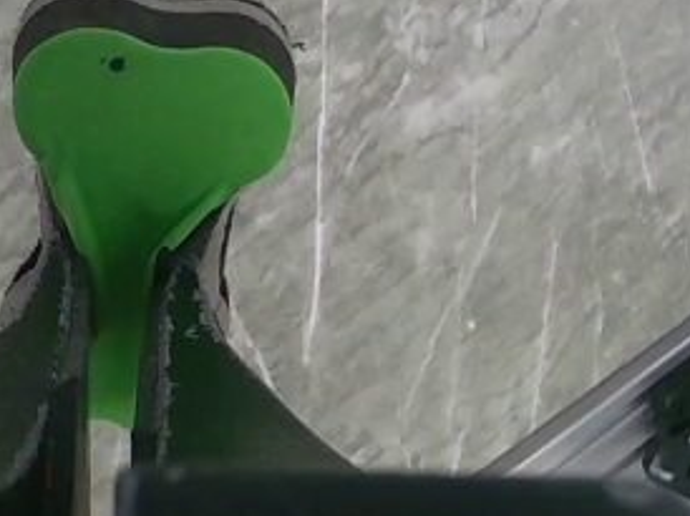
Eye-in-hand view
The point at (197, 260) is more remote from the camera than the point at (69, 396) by 4.6 centimetres.
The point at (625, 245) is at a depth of 48.8 centimetres.
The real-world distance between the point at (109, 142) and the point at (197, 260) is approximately 2.1 centimetres.
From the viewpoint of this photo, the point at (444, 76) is 39.4 centimetres away.
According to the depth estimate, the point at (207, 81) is 12.0 centimetres from the camera.
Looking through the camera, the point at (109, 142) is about 12.3 centimetres away.
